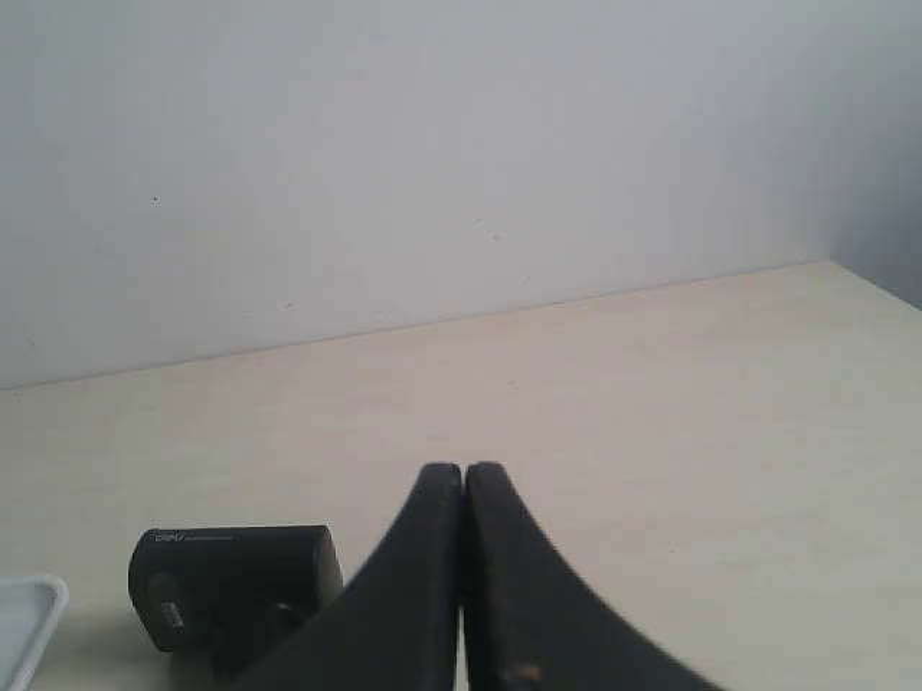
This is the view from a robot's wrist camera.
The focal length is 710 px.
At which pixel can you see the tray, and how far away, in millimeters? (25,619), 409 mm
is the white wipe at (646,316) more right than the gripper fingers The camera can't see the white wipe from here.
